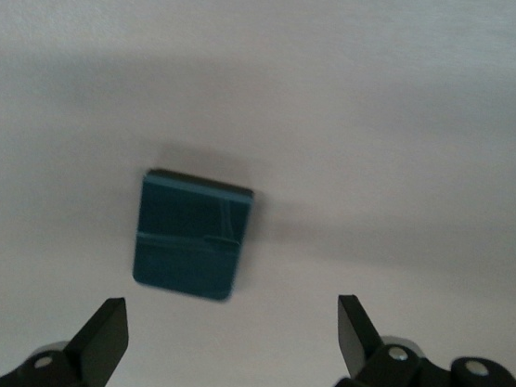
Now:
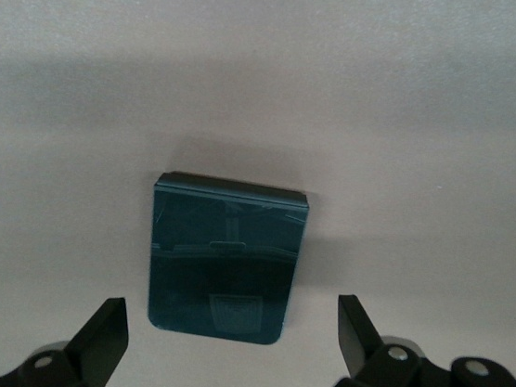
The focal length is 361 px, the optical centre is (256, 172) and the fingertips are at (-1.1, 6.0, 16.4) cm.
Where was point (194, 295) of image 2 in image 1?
[171, 262]
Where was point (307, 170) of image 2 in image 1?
[263, 173]
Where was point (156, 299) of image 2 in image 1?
[140, 264]
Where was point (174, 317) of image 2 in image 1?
[152, 277]
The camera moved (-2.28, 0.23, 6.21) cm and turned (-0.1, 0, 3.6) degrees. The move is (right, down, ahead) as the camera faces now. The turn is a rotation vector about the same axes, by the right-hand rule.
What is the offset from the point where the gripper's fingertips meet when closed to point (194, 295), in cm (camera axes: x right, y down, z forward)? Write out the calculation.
Same point in image 1: (171, 262)
Lens distortion: small
Without the rotation = (171, 262) rotated by (0.1, 0, -3.6) degrees = (177, 266)
Disparity in y = 266 − 295 = -29 px
Pixels from centre = 266 − 172 = 94 px
Depth = (focal length × move down − pixels from centre × move ahead) ÷ disparity = (361 × 0.23 − 94 × 6.21) ÷ (-29) = (83.03 − 583.74) ÷ (-29) = -500.71 ÷ (-29) = 17.3 cm
Right of the camera = (x − centre x) × depth ÷ focal length = (194 − 256) × 17.3 ÷ 361 = -3.0 cm
Down from the camera = (y − centre y) × depth ÷ focal length = (295 − 172) × 17.3 ÷ 361 = 5.9 cm
From the fingertips = (right, down, depth) − fingertips = (-3.0, 5.9, 17.3) − (-1.1, 6.0, 16.4) = (-1.9, -0.1, 0.9) cm
Between the fingers? maybe
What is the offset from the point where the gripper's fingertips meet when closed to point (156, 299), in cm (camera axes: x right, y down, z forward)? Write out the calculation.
Same point in image 1: (140, 264)
Lens distortion: small
Without the rotation = (140, 264) rotated by (0.1, 0, -3.6) degrees = (146, 270)
Disparity in y = 270 − 299 = -29 px
Pixels from centre = 270 − 172 = 98 px
Depth = (focal length × move down − pixels from centre × move ahead) ÷ disparity = (361 × 0.23 − 98 × 6.21) ÷ (-29) = (83.03 − 608.58) ÷ (-29) = -525.55 ÷ (-29) = 18.1 cm
Right of the camera = (x − centre x) × depth ÷ focal length = (156 − 256) × 18.1 ÷ 361 = -5.0 cm
Down from the camera = (y − centre y) × depth ÷ focal length = (299 − 172) × 18.1 ÷ 361 = 6.4 cm
From the fingertips = (right, down, depth) − fingertips = (-5.0, 6.4, 18.1) − (-1.1, 6.0, 16.4) = (-3.9, 0.4, 1.7) cm
Between the fingers? no
